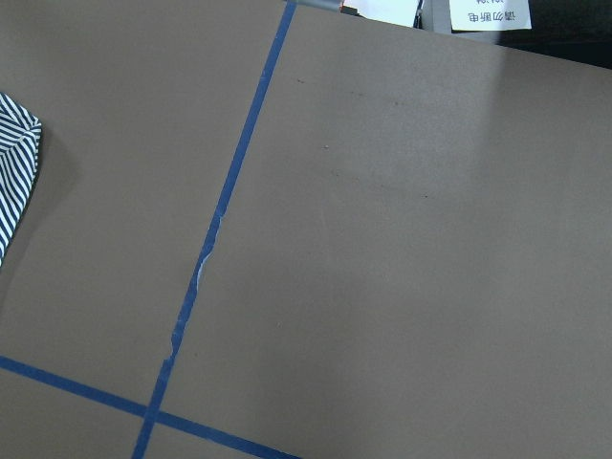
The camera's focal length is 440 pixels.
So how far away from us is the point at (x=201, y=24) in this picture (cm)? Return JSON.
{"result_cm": 44.1}
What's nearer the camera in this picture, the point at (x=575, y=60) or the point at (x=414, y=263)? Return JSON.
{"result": "point at (x=414, y=263)"}
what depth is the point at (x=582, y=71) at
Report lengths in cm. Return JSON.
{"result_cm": 40.5}
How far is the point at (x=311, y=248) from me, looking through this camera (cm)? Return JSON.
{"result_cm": 39.0}
